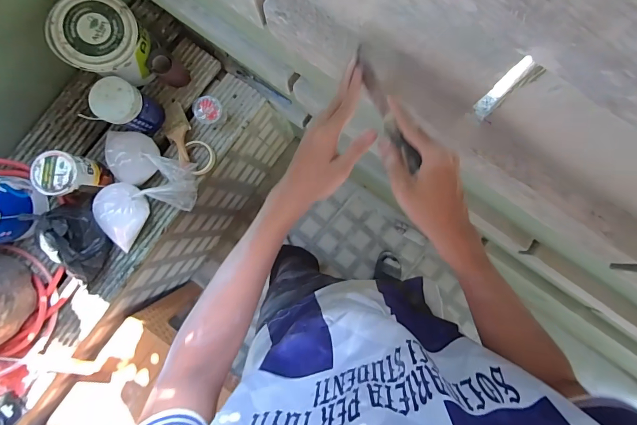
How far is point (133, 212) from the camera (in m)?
0.892
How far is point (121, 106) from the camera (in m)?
0.877
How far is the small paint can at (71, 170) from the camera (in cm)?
90.7
